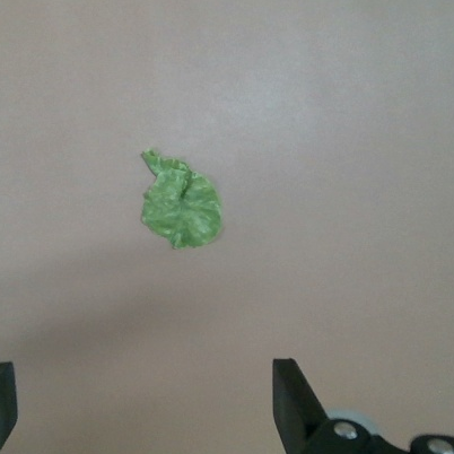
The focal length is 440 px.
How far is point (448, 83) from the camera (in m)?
0.566
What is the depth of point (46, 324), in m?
0.615
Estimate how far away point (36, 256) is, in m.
0.609
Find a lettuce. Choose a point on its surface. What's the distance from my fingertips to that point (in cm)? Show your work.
Where the fingertips would meet: pixel (145, 366), depth ≈ 16.4 cm
Lettuce: pixel (181, 204), depth ≈ 59.3 cm
Forward = object depth - fingertip depth = 59.3 - 16.4 = 42.9 cm
Right of the fingertips ≈ 2.0 cm
Down from the fingertips ≈ -6.3 cm
Total distance = √(forward² + right² + down²) = √(42.9² + 2.0² + (-6.3)²) = 43.4 cm
